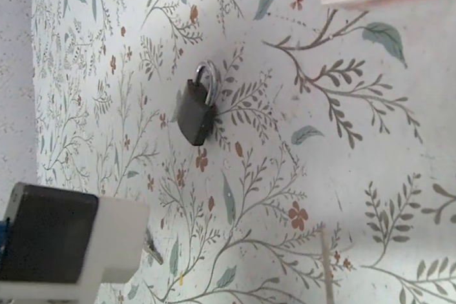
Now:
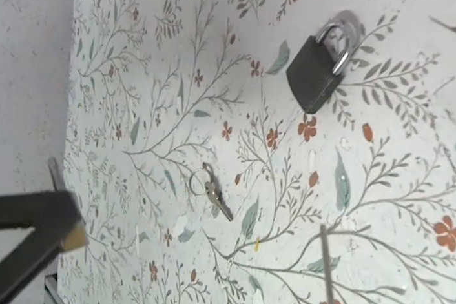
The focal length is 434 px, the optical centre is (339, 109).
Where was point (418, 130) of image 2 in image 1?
[268, 136]
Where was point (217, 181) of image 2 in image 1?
[148, 231]
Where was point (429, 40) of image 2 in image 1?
[264, 60]
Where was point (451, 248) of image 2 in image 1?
[301, 228]
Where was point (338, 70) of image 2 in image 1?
[209, 102]
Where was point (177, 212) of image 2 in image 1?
hidden
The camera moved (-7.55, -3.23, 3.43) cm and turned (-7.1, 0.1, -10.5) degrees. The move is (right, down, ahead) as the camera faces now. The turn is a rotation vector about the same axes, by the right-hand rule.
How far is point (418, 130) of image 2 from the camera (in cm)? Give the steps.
Match in image 1: (268, 136)
Lens distortion: small
Corrected for the turn = (268, 136) rotated by (7.1, -0.1, 10.5) degrees = (268, 69)
Shift in x = 268 - 418 = -150 px
Pixels from centre = 268 - 339 = -71 px
Depth = (focal length * move right - pixels from centre * move ahead) / shift = (434 * (-7.55) - (-71) * 3.43) / (-150) = (-3276.7 - (-243.53)) / (-150) = -3033.17 / (-150) = 20.2 cm
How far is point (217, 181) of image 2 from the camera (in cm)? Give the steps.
Match in image 1: (148, 231)
Lens distortion: small, but non-square pixels can throw off triangulation
Depth ~ 33.3 cm
